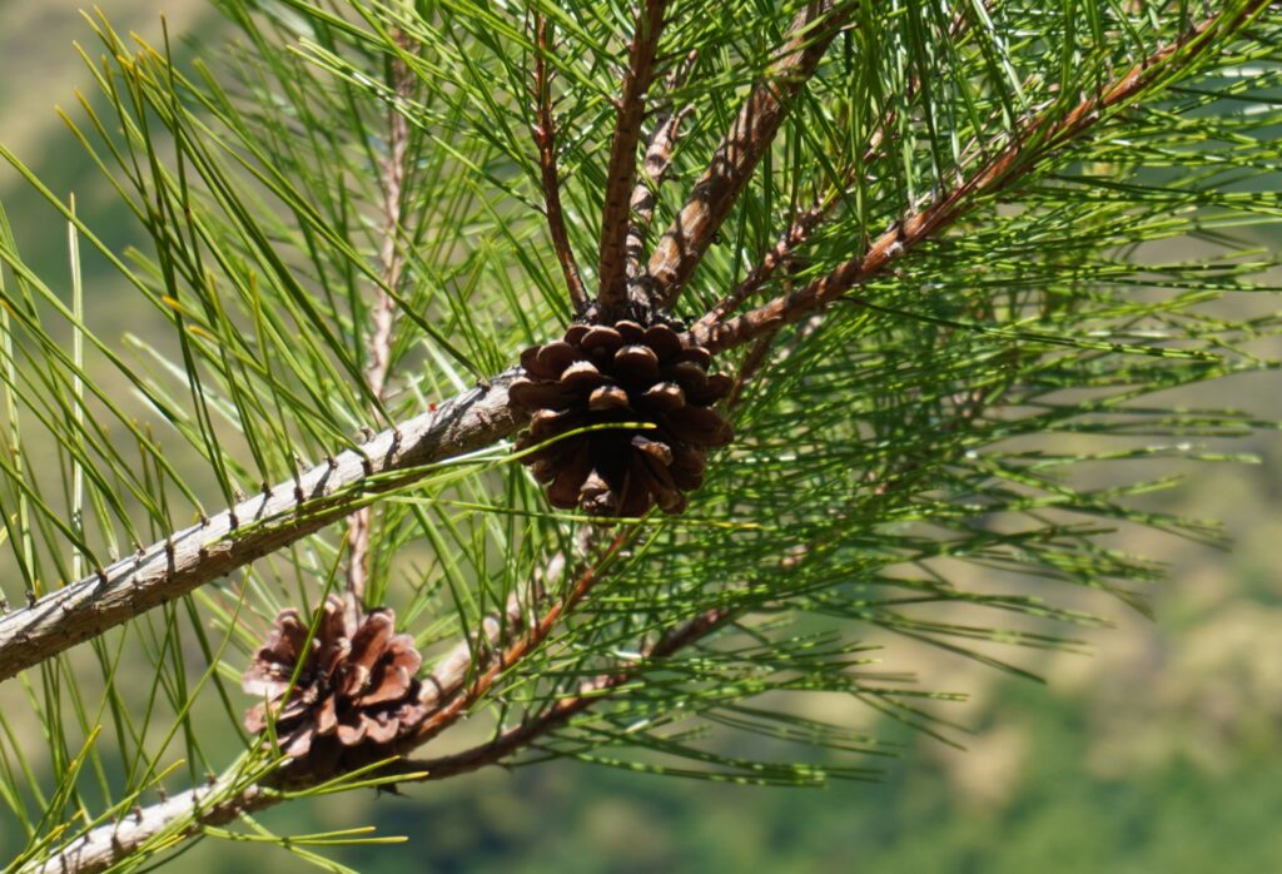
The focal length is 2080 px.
(1) What's the small pine cone at (620,397)'s width in millimeters?
Solution: 46 mm or so.
(2) Can you tell how far the small pine cone at (620,397) is from the camera in millimeters?
Solution: Approximately 423 mm.
